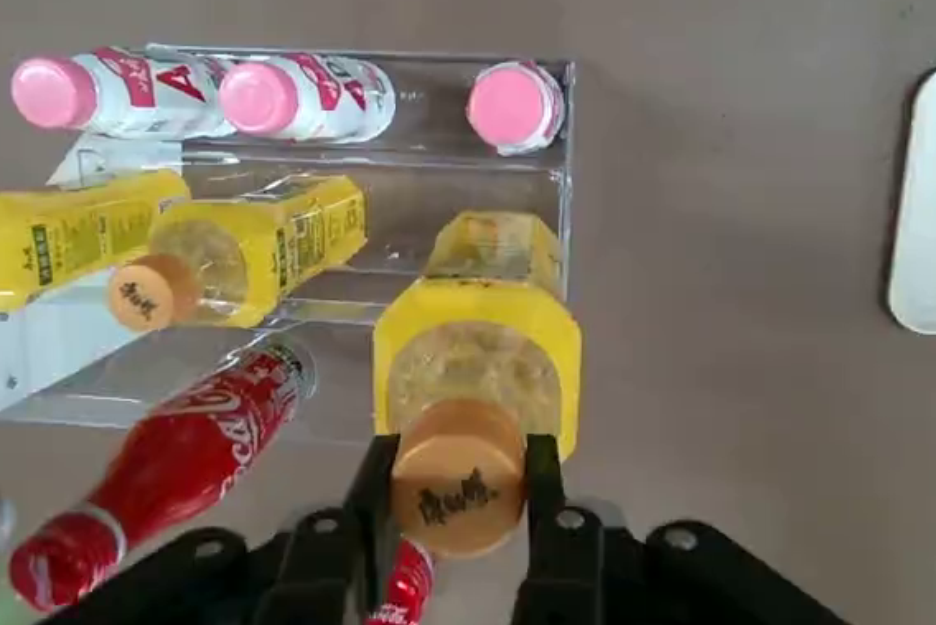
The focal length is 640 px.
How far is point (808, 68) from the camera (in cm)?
50.6
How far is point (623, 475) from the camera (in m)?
0.59
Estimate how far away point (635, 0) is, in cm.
50.8
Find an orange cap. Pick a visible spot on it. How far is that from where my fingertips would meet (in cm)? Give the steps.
Where the fingertips would meet: pixel (468, 462), depth ~ 15.6 cm
Orange cap: pixel (458, 462), depth ~ 13.1 cm
Ahead = object depth - fingertip depth = 13.1 - 15.6 = -2.5 cm
Right of the fingertips ~ -0.1 cm
Down from the fingertips ~ -0.8 cm
Distance = sqrt(ahead**2 + right**2 + down**2) = sqrt((-2.5)**2 + (-0.1)**2 + (-0.8)**2) = 2.6 cm
